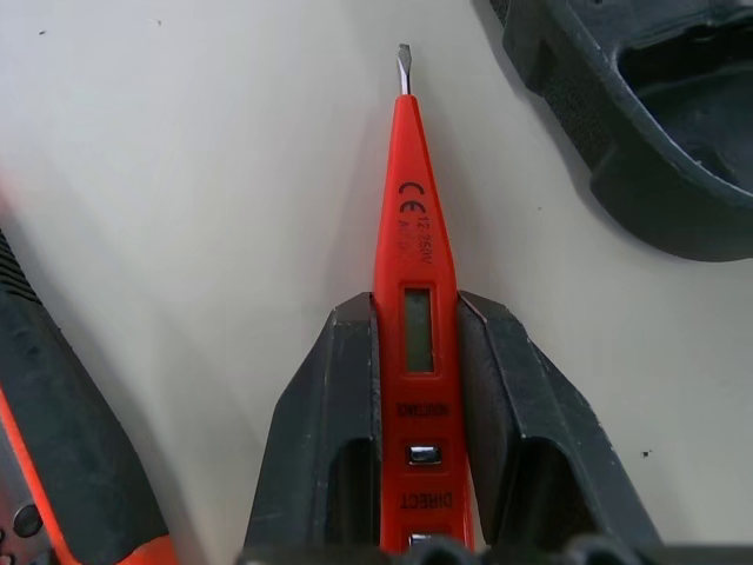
The longest side of the slim all-orange tester screwdriver is approximately 87 mm.
The breadth of the slim all-orange tester screwdriver is about 16 mm.
Measured from the camera, the utility knife is 78 mm away.
